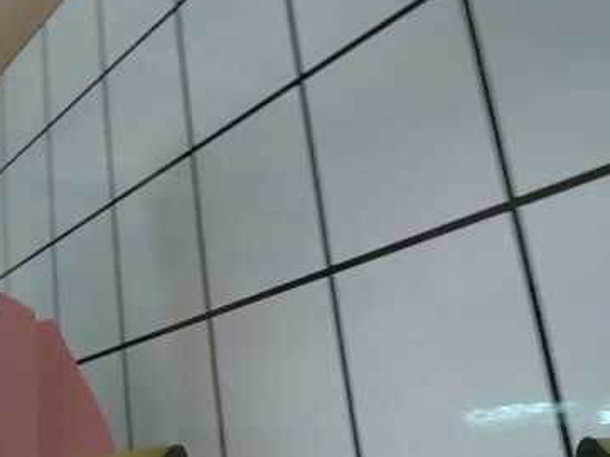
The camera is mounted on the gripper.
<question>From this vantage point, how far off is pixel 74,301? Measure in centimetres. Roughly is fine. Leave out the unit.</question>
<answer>51</answer>
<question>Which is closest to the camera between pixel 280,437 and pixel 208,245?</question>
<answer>pixel 280,437</answer>
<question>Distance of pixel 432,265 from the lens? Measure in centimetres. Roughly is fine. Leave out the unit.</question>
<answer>27</answer>
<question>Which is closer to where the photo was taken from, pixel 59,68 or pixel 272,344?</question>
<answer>pixel 272,344</answer>
